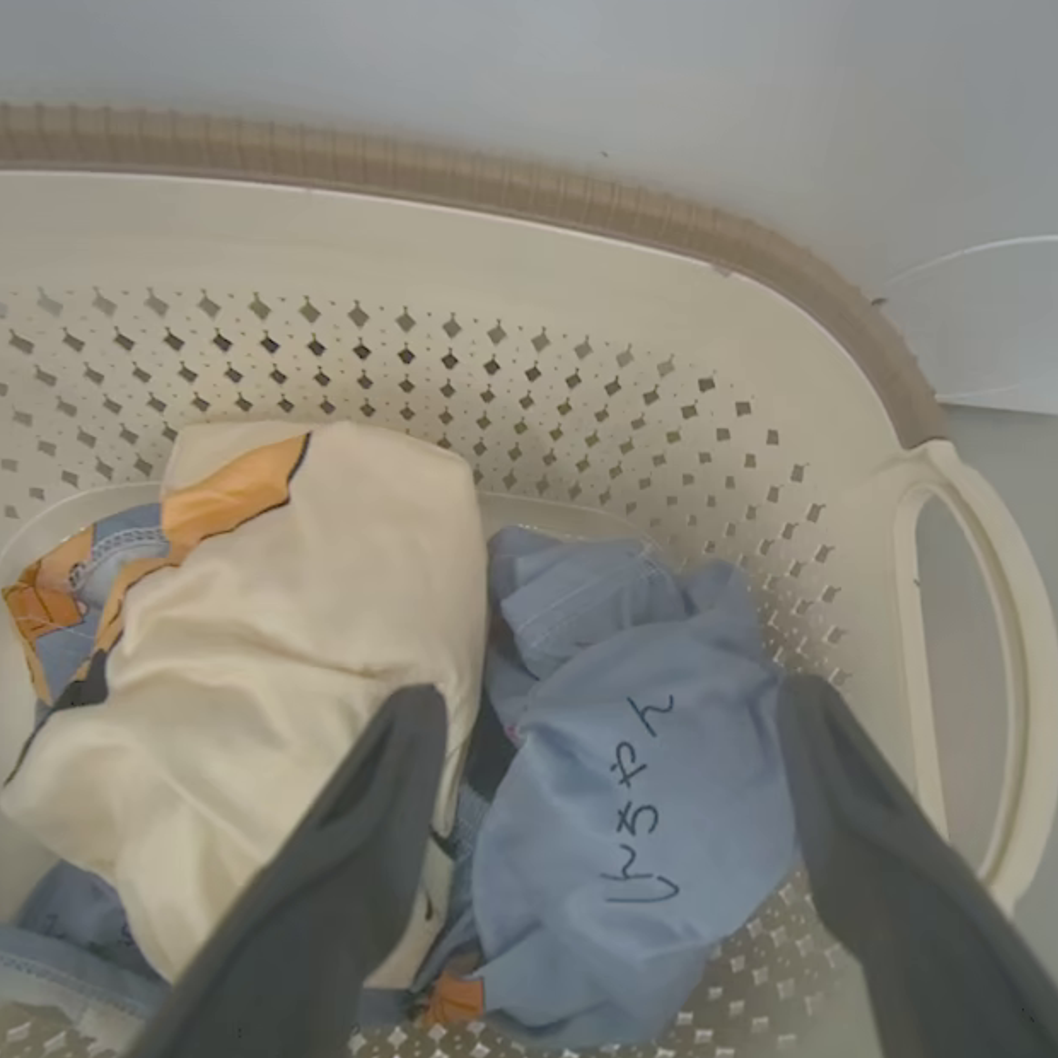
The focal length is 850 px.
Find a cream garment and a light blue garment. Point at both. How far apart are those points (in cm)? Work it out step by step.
Cream garment: at (314, 611), depth ≈ 20.9 cm
Light blue garment: at (632, 859), depth ≈ 20.1 cm
Offset in the image plane ≈ 9.8 cm
Depth offset = 20.9 − 20.1 = 0.8 cm
Straight-line distance = √(offset in the image plane² + depth offset²) = √(9.8² + 0.8²) = 9.8 cm
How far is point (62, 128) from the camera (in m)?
0.177
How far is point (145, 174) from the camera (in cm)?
18.6
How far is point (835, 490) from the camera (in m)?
0.227
